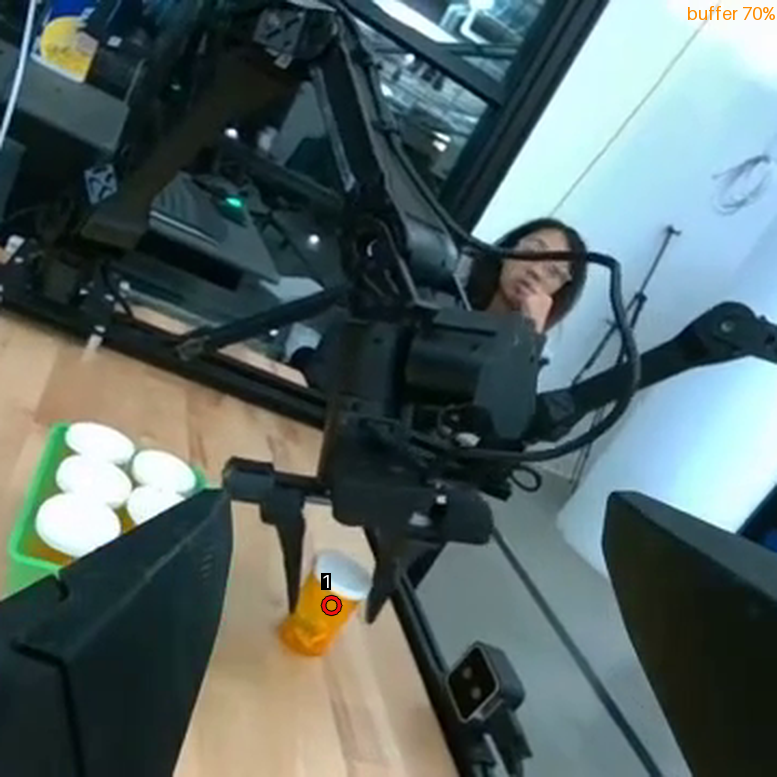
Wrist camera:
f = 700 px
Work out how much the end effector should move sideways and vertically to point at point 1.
1.5cm to the left and 24.5cm down
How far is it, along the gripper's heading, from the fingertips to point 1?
~30.7cm
